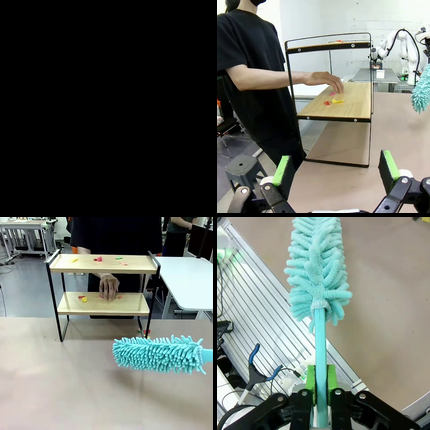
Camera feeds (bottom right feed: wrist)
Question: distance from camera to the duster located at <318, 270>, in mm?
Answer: 134 millimeters.

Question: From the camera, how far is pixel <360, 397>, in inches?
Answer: 3.8 inches.

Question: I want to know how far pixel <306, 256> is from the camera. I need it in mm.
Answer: 142 millimeters.

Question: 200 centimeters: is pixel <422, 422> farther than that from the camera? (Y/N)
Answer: N.

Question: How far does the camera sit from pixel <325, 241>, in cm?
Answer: 14.1 centimeters.

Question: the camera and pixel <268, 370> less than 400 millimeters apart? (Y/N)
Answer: N.

